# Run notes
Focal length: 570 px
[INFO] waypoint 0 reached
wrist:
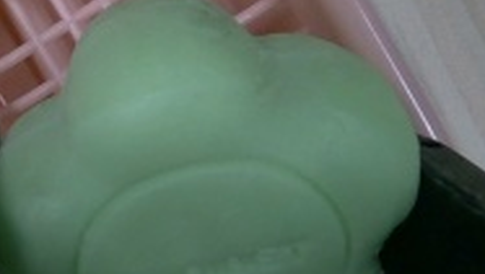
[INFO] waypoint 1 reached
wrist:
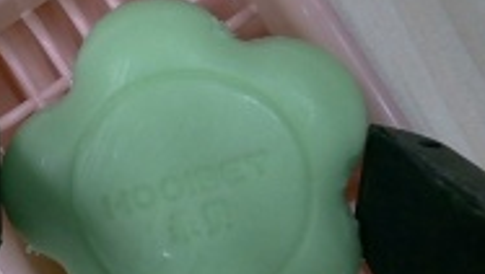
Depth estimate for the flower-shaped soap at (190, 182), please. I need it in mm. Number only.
77
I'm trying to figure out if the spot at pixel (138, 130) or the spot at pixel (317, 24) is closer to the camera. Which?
spot at pixel (138, 130)
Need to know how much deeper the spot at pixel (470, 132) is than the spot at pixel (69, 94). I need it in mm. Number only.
77
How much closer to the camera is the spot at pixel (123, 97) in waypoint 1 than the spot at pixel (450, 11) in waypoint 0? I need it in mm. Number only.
76
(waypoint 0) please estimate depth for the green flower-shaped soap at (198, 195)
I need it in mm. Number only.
71
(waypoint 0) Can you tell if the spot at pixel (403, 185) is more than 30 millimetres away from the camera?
yes
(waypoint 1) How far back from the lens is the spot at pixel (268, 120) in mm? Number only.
81
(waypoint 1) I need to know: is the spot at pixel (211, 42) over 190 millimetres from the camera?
no
